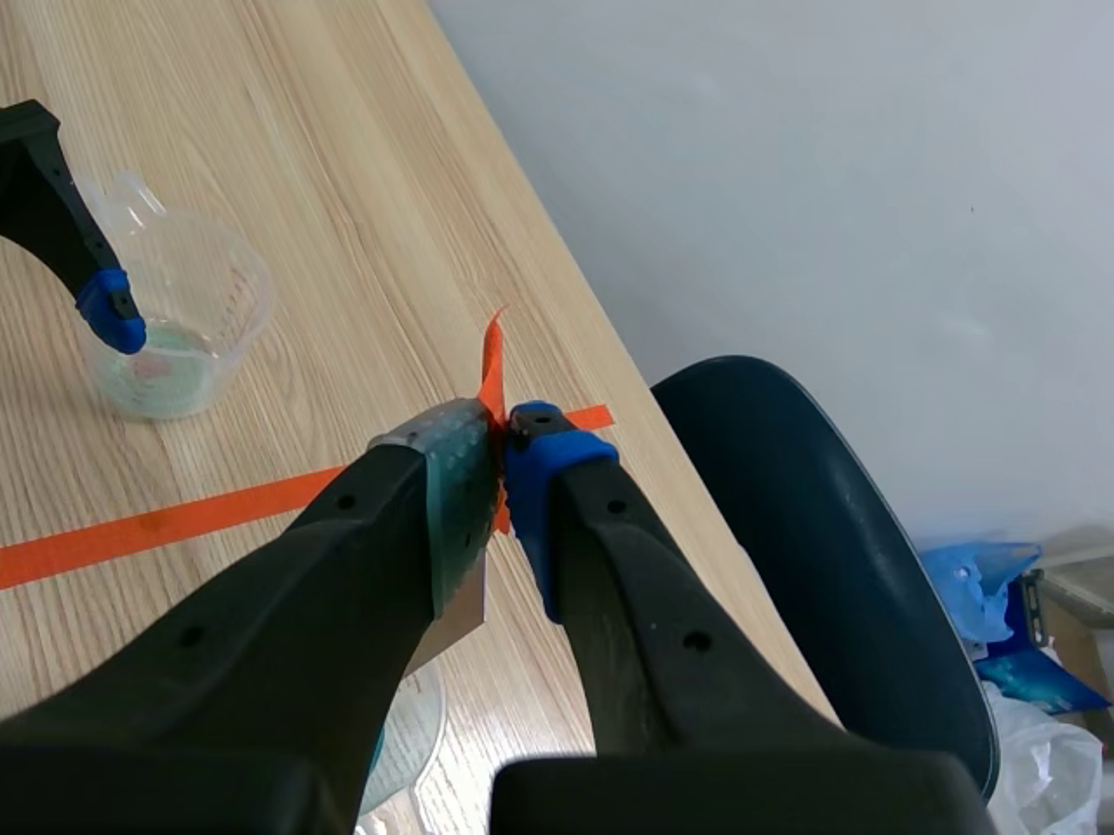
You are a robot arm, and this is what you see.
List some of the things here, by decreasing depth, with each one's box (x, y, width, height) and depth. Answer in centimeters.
- brown cardboard box: [1041, 595, 73, 162]; 201.6 cm
- blue plastic bag: [921, 543, 120, 101]; 171.0 cm
- white plastic bag: [983, 682, 119, 153]; 165.8 cm
- dark plastic chair: [653, 357, 346, 441]; 58.1 cm
- clear plastic measuring cup: [78, 172, 195, 247]; 40.8 cm

